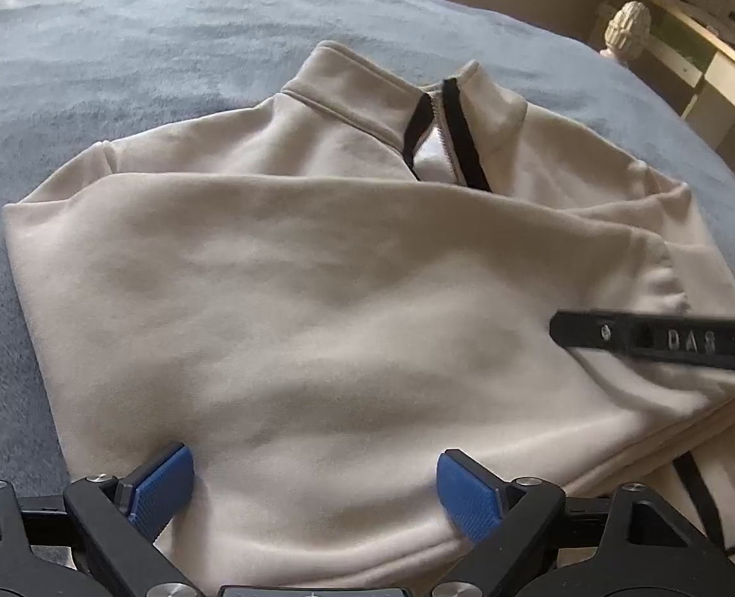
The nearer to the camera, of the grey-blue bedcover located at column 23, row 67 and the cream sweatshirt located at column 313, row 318, is the cream sweatshirt.
The nearer to the camera, of the surface at column 438, row 387 and the surface at column 259, row 142, is the surface at column 438, row 387.
The nearer to the camera, of the surface at column 180, row 538 and the surface at column 362, row 270, is the surface at column 180, row 538.
The nearer to the camera, of the surface at column 338, row 470 and the surface at column 530, row 494, is the surface at column 530, row 494.
Along the camera's viewing axis, the surface at column 483, row 436 is 0.175 meters out.
Taking depth into account, the surface at column 338, row 470 and the cream sweatshirt located at column 313, row 318 are 0.064 meters apart.
